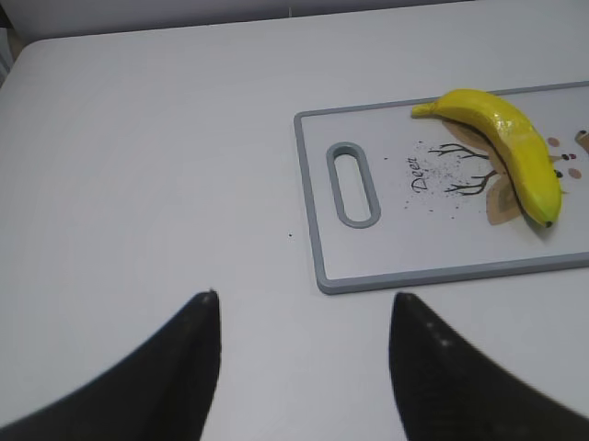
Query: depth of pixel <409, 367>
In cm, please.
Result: 10.2 cm.
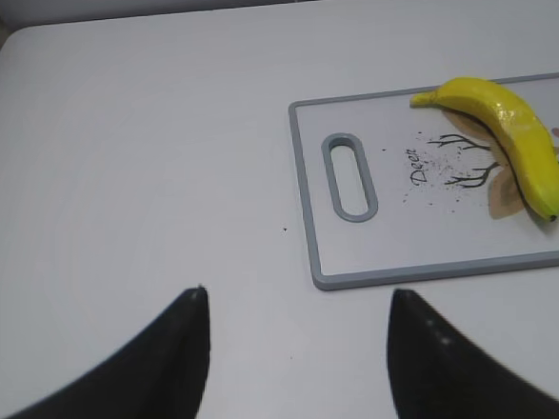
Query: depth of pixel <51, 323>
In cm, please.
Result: 37.3 cm.
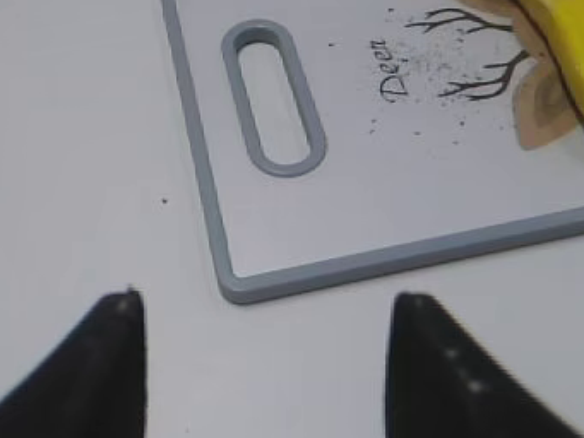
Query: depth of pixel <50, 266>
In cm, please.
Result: 39.1 cm.
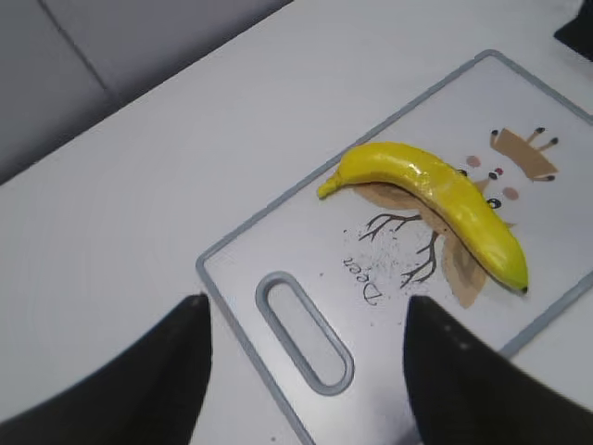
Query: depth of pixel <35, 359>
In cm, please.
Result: 41.8 cm.
